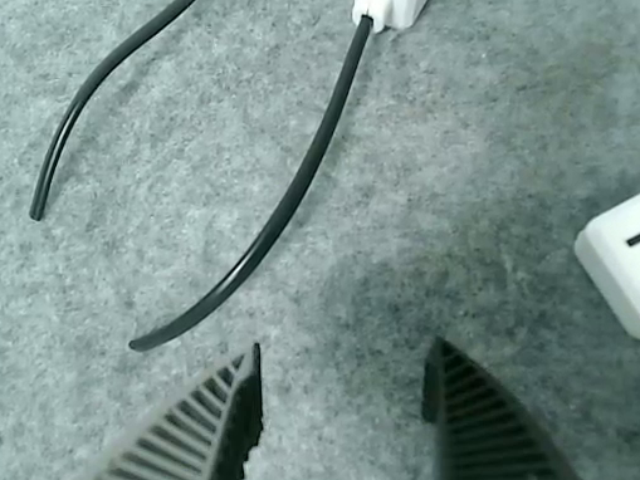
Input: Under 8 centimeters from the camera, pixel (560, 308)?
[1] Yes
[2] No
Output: 2
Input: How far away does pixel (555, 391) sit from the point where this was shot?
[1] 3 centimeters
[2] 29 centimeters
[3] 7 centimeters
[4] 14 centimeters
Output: 4
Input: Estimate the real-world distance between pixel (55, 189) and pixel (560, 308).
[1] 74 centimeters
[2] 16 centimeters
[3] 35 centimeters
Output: 2
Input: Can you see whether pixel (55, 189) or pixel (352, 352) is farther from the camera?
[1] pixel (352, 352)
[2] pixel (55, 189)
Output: 2
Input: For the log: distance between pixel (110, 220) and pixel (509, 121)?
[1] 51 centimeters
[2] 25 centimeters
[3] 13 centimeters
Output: 3
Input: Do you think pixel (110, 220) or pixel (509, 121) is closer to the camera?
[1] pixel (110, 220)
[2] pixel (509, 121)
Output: 2
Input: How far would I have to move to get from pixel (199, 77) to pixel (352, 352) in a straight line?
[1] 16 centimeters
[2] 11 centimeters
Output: 2
